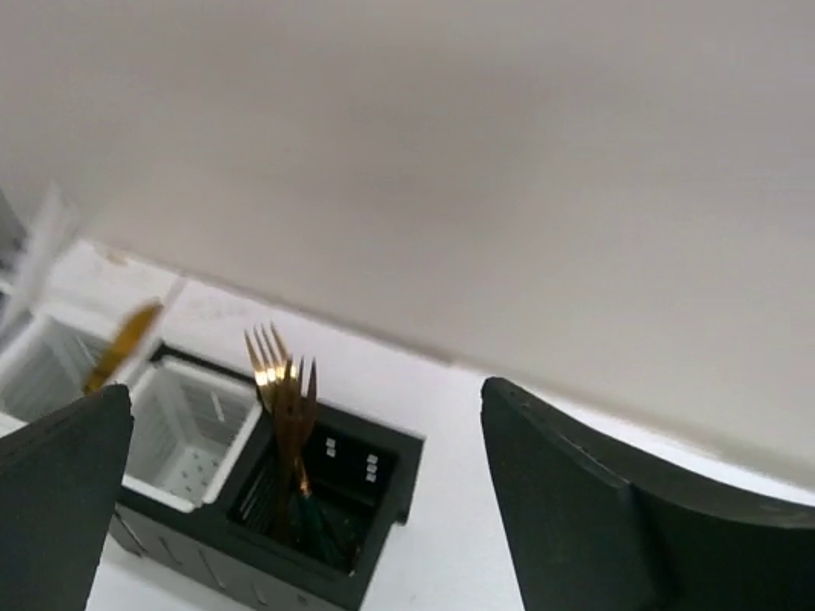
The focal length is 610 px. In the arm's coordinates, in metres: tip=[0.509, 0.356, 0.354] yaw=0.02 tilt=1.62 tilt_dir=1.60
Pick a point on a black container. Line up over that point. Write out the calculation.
Black container: pixel (362, 464)
Spot straight below the gripper: below the picture
Gap right in the picture ≈ 0.022 m
Gap up in the picture ≈ 0.102 m
Picture right, in the arm's axes = (cos(yaw), sin(yaw)) = (cos(0.02), sin(0.02)) = (1.000, 0.020)
Picture up, in the arm's axes = (-sin(yaw), cos(yaw)) = (-0.020, 1.000)
Move = gap right × picture right + gap up × picture up = 0.022 × (1.000, 0.020) + 0.102 × (-0.020, 1.000) = (0.020, 0.102) m
New position = tip + move = (0.509, 0.356) + (0.020, 0.102) = (0.529, 0.458) m
Distance to move = √(0.020² + 0.102²) = 0.104 m
Lined up already (within 0.02 m)? 0.104 ≥ 0.02, so no
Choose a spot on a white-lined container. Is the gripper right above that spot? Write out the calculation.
White-lined container: pixel (195, 415)
Spot straight below the gripper: below the picture
Gap right in the picture ≈ -0.095 m
Gap up in the picture ≈ 0.156 m
Picture right, in the arm's axes = (cos(yaw), sin(yaw)) = (cos(0.02), sin(0.02)) = (1.000, 0.020)
Picture up, in the arm's axes = (-sin(yaw), cos(yaw)) = (-0.020, 1.000)
Move = gap right × picture right + gap up × picture up = -0.095 × (1.000, 0.020) + 0.156 × (-0.020, 1.000) = (-0.098, 0.154) m
New position = tip + move = (0.509, 0.356) + (-0.098, 0.154) = (0.411, 0.510) m
Distance to move = √((-0.098)² + 0.154²) = 0.183 m
Lined up (within 0.02 m)? 0.183 ≥ 0.02, so no
